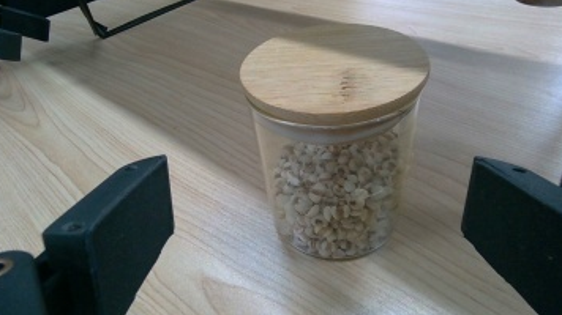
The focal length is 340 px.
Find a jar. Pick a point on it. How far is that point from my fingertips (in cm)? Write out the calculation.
Where the fingertips would meet: pixel (313, 178), depth ≈ 11.2 cm
Jar: pixel (335, 144), depth ≈ 10.9 cm
Forward = object depth − fingertip depth = 10.9 − 11.2 = -0.3 cm
Right of the fingertips ≈ 0.7 cm
Down from the fingertips ≈ -1.1 cm
Total distance = √(forward² + right² + down²) = √((-0.3)² + 0.7² + (-1.1)²) = 1.3 cm
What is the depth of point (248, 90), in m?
0.114
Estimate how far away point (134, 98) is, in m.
0.288
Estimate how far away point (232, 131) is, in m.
0.238
